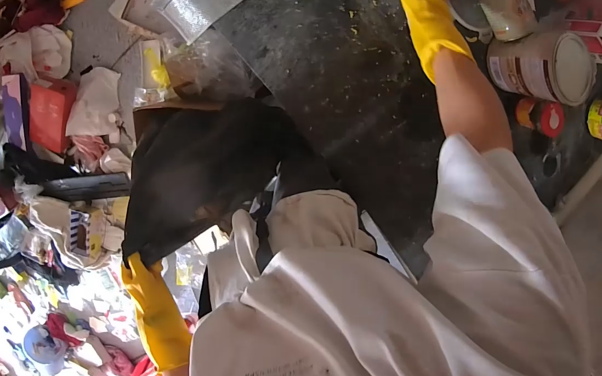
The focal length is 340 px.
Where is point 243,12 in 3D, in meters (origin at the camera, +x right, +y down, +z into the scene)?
(-0.093, -0.300, 0.515)

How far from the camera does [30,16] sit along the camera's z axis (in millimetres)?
912

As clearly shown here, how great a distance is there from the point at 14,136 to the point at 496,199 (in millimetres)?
1606

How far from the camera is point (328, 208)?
1.568ft

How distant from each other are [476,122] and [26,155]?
159.9cm

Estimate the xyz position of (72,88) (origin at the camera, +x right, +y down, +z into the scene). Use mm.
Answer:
(-888, -396, 1060)

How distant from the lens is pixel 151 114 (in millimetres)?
979

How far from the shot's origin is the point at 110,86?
1.207 m

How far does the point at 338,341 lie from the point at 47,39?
1.539m

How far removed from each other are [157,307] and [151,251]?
0.095 m

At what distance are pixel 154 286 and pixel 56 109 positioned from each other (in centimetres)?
105.5

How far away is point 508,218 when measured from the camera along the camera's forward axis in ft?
0.621

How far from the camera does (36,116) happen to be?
106.4 cm

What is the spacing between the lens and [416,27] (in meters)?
0.426

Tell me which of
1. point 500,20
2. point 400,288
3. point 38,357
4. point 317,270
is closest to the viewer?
point 400,288

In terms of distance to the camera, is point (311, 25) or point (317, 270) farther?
point (311, 25)

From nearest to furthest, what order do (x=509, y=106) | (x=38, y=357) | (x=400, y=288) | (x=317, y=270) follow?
(x=400, y=288) < (x=317, y=270) < (x=509, y=106) < (x=38, y=357)

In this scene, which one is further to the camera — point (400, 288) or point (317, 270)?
point (317, 270)

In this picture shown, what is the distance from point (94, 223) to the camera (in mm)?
1306

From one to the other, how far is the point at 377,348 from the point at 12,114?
1558mm

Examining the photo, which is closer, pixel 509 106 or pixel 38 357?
pixel 509 106

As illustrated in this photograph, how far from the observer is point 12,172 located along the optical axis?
113.8 cm

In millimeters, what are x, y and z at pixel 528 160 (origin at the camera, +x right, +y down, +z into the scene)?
(546, -64, 671)
